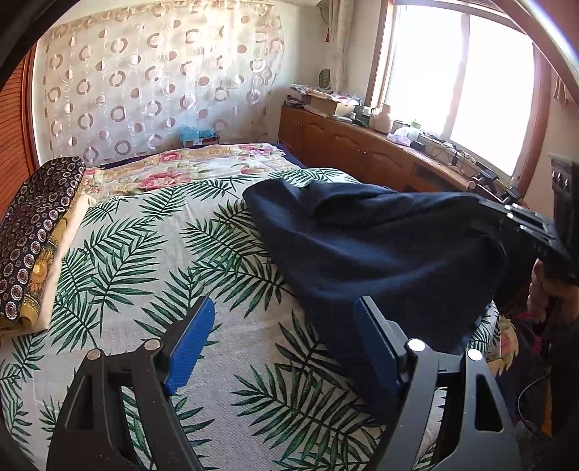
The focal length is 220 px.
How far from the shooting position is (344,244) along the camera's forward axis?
0.771 ft

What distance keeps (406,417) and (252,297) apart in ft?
0.57

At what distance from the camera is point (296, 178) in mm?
405

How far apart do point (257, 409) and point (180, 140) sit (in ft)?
6.53

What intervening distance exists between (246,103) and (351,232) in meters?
1.95

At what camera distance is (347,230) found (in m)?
0.26

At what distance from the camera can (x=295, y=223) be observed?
0.878 feet

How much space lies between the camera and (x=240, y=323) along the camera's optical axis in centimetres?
17.8

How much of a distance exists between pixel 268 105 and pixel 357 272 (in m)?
2.10

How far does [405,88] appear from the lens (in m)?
1.26

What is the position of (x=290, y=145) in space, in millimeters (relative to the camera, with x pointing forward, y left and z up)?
(1971, -59, 919)

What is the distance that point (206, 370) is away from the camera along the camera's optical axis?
0.461ft

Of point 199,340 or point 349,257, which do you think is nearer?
point 199,340

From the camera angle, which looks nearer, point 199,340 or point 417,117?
point 199,340

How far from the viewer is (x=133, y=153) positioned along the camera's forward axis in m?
1.46

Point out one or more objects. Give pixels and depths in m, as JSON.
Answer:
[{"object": "navy garment", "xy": [380, 246], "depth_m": 0.221}, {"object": "palm-print sheet", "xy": [152, 275], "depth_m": 0.195}]

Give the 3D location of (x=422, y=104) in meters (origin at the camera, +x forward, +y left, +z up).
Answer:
(1.196, -1.031, 1.037)

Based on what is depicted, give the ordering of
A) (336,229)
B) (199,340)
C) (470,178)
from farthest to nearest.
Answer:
1. (470,178)
2. (336,229)
3. (199,340)
